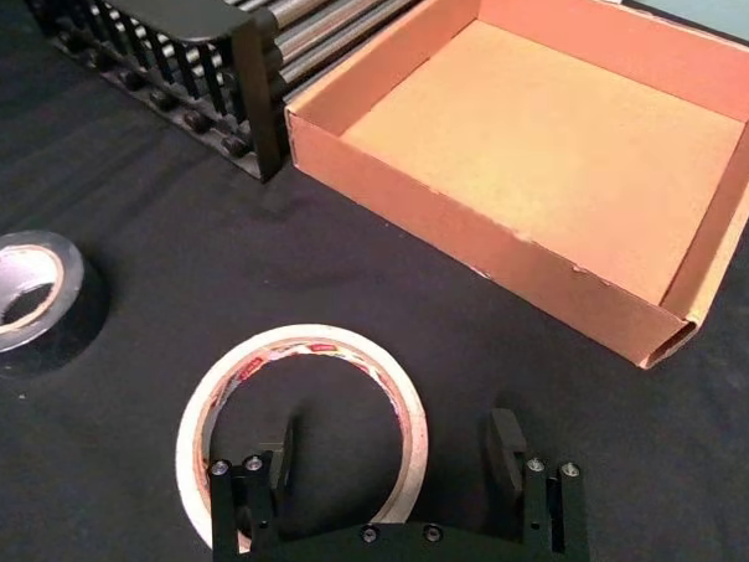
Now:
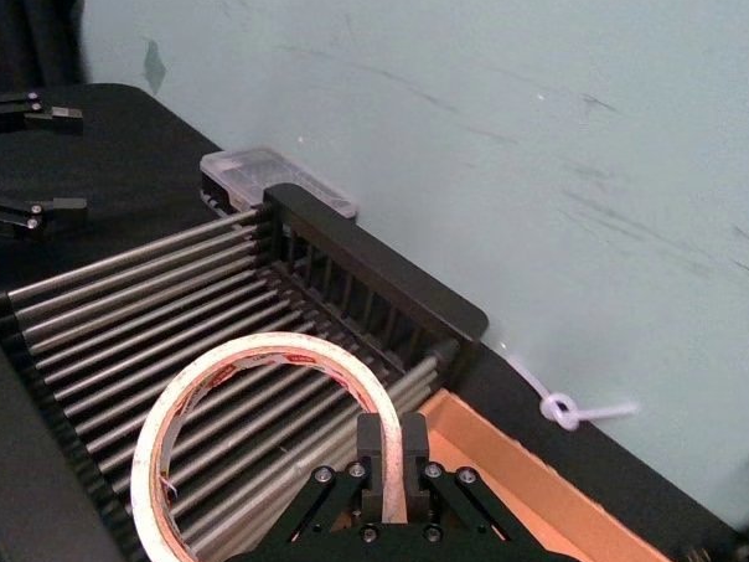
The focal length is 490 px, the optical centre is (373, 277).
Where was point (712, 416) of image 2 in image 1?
out of view
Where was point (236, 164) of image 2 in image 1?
out of view
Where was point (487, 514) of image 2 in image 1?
on the gripper
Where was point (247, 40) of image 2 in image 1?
out of view
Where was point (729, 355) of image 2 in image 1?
out of view
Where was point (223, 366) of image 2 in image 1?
moved
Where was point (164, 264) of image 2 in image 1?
out of view
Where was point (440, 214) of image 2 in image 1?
out of view
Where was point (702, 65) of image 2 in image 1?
out of view
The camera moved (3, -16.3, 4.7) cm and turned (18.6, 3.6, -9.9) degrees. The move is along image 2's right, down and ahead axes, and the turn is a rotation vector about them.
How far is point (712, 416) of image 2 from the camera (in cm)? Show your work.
In image 1: out of view, so can't triangulate
Estimated depth ≈ 31.0 cm
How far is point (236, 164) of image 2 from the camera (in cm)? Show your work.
In image 1: out of view, so can't triangulate
Estimated depth ≈ 51.7 cm
